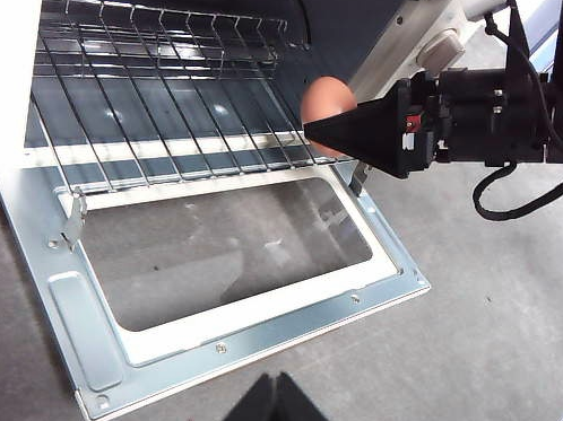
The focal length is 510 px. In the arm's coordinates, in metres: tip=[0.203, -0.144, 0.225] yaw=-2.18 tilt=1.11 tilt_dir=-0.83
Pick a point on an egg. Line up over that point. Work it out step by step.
Egg: pixel (329, 102)
Going straight down, the gripper lands: below the image
Offset right in the image: about 0.078 m
Offset up in the image: about 0.287 m
Image right, in the arm's axes = (cos(yaw), sin(yaw)) = (cos(-2.18), sin(-2.18)) = (-0.572, -0.820)
Image up, in the arm's axes = (-sin(yaw), cos(yaw)) = (0.820, -0.572)
Move = offset right * image right + offset up * image up = 0.078 * (-0.572, -0.820) + 0.287 * (0.820, -0.572) = (0.191, -0.228) m
Goal = tip + move = (0.203, -0.144) + (0.191, -0.228) = (0.394, -0.372) m
Distance to move = sqrt(0.191^2 + (-0.228)^2) = 0.297 m
Lined up already (within 0.02 m)? 0.297 >= 0.02, so no
